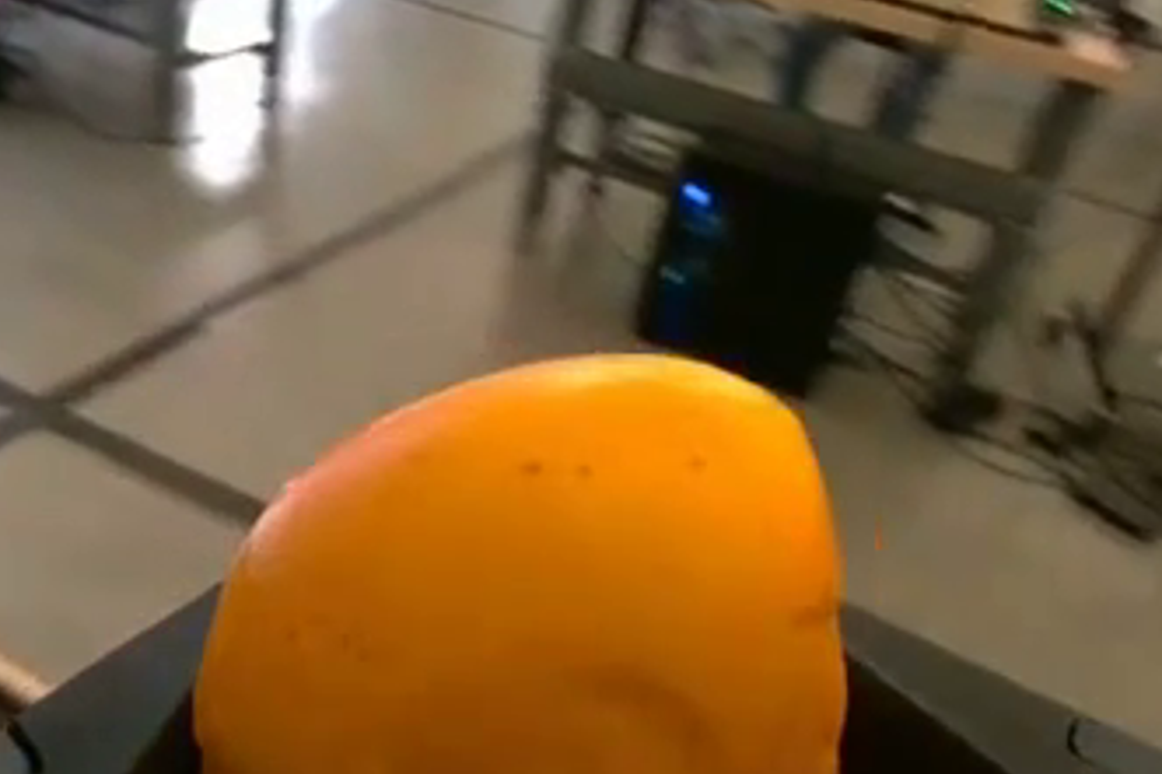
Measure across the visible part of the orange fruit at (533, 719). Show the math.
Physical size ≈ 4.5 cm
Edges: (197, 719), (841, 719)
Size in the image = 841 - 197 = 644 px
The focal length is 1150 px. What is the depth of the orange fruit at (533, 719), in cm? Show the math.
Distance from the camera = focal length × physical size / size in the image = 1150 × 4.5 / 644 = 8.0 cm
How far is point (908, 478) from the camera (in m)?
2.514
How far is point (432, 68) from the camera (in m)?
4.265
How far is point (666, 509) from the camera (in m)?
0.075
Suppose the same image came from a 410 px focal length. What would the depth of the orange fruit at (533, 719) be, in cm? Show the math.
Distance from the camera = focal length × physical size / size in the image = 410 × 4.5 / 644 = 2.9 cm
